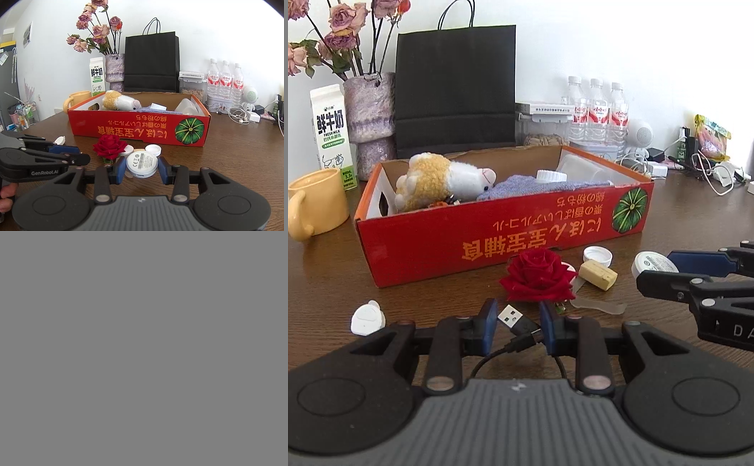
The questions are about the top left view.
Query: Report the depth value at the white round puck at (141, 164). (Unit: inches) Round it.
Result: 5 inches
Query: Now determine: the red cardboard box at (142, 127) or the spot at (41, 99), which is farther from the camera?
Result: the spot at (41, 99)
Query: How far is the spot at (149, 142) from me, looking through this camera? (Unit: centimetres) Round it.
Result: 28 centimetres
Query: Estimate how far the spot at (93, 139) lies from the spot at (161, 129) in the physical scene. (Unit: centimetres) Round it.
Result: 16 centimetres
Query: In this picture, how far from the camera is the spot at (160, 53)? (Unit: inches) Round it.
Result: 20 inches
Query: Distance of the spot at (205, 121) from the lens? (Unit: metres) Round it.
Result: 0.23 metres
